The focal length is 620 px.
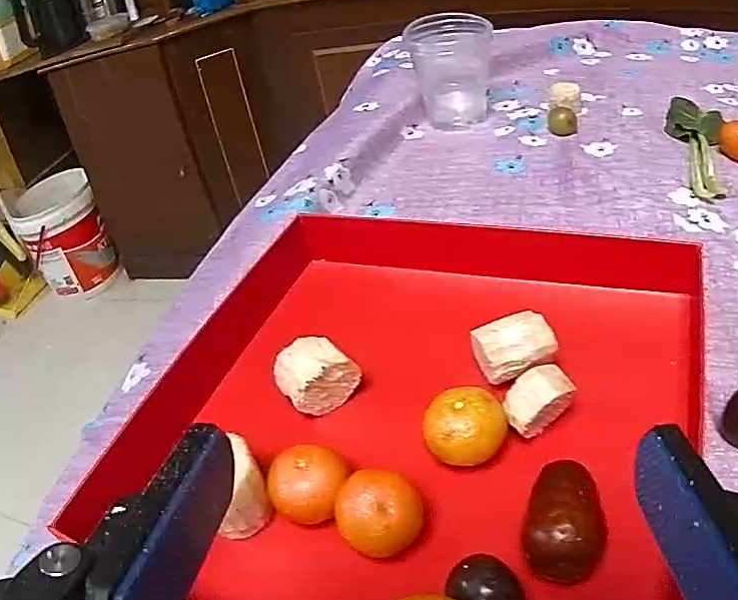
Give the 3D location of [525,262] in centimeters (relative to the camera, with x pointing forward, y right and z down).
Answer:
(32.4, 8.4, -2.0)

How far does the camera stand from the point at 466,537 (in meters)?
0.221

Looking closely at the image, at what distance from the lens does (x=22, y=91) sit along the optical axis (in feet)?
5.833

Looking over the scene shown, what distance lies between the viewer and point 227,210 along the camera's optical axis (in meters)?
1.635

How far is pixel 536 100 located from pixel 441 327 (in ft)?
1.000

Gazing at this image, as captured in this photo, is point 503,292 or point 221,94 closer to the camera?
point 503,292

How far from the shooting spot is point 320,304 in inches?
13.83

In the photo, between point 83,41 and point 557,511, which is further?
point 83,41

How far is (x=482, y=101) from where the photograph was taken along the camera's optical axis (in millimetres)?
501

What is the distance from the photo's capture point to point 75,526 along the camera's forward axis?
22.8 centimetres

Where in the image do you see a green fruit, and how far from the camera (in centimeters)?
(562, 120), 45.4 centimeters

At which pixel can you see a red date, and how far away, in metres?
[562,520], 0.189 metres

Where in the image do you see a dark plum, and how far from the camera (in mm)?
[484,590], 181 mm

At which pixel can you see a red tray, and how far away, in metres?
[497,244], 0.325 metres

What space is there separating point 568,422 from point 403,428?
0.073 meters

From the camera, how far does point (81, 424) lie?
138.9 centimetres

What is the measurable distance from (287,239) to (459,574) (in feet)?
0.749

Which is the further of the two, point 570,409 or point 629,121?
point 629,121

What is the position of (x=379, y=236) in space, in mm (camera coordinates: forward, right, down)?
(355, 6, -36)

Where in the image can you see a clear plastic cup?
(454, 71)

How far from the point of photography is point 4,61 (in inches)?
59.45

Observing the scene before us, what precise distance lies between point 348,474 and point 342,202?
0.790 feet
